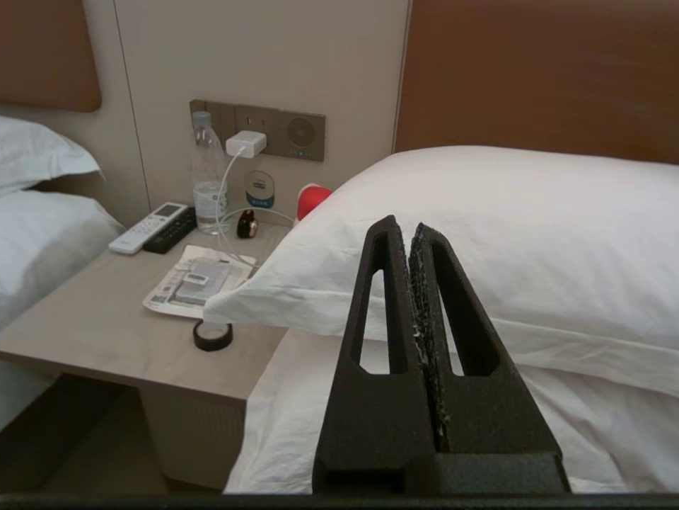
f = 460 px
Distance of the surface at (476, 53) from the lens?
1. 293.2 cm
2. 37.5 cm
3. 147.7 cm
4. 74.4 cm
=> 4
Compute the depth of the surface at (382, 207) in camera coordinates.
1. 107.1 cm
2. 52.8 cm
=> 2
Between the surface at (309, 370) and the surface at (8, 118), what's the distance?
1. 58.2 cm
2. 131.4 cm
3. 87.5 cm
=> 3
is the camera less than 20 cm away from the surface at (309, 370)
1. Yes
2. No
=> 2
What is the distance between the surface at (382, 207) and the surface at (474, 131), measured point to point?
1. 37.8 cm
2. 75.4 cm
=> 1
Tell me which of the surface at (537, 275) and the surface at (211, 349) is more distant from the lens.
1. the surface at (537, 275)
2. the surface at (211, 349)
=> 2
